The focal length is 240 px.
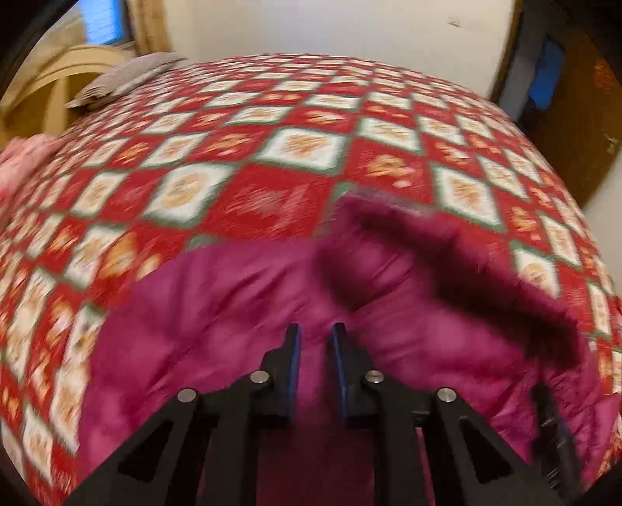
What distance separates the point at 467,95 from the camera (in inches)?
21.50

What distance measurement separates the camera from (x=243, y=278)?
0.13 metres

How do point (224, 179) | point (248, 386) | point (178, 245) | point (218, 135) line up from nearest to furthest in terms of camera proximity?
point (248, 386) → point (178, 245) → point (224, 179) → point (218, 135)

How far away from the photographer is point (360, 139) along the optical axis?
10.20 inches

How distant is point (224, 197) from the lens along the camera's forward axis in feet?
0.64

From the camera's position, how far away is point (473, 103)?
477 mm

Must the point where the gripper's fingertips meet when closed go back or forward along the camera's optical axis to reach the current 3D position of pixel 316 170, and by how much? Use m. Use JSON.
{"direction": "forward", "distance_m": 0.088}

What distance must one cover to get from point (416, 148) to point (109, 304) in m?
0.37

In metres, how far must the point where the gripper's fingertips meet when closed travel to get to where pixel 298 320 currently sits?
0.01

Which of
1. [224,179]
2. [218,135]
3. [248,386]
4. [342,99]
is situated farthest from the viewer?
[342,99]

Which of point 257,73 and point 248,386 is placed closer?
point 248,386

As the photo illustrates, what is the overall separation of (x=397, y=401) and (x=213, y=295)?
4.05 inches

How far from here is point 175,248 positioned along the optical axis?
0.17m

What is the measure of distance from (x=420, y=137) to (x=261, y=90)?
31.4 cm

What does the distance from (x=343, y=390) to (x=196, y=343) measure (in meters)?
0.08

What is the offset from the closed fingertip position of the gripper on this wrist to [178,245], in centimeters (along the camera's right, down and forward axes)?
(-10.8, -5.2, 3.9)

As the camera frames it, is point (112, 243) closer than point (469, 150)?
Yes

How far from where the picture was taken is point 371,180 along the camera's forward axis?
21.5 cm

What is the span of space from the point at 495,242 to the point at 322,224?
175 millimetres

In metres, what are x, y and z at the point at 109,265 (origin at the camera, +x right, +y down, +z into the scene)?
(-0.184, -0.001, 0.158)

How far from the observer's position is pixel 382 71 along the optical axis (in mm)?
547

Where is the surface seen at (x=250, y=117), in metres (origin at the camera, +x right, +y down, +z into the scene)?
(-0.092, -0.218, 0.290)

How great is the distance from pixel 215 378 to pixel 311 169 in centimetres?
19.6

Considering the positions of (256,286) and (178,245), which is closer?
(256,286)

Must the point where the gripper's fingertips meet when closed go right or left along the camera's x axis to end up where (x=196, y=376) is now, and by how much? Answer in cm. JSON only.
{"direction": "left", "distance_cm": 5.8}

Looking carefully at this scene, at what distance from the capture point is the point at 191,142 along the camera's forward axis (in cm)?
25.8

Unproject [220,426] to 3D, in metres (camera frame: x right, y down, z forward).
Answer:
(-0.026, 0.044, 0.051)
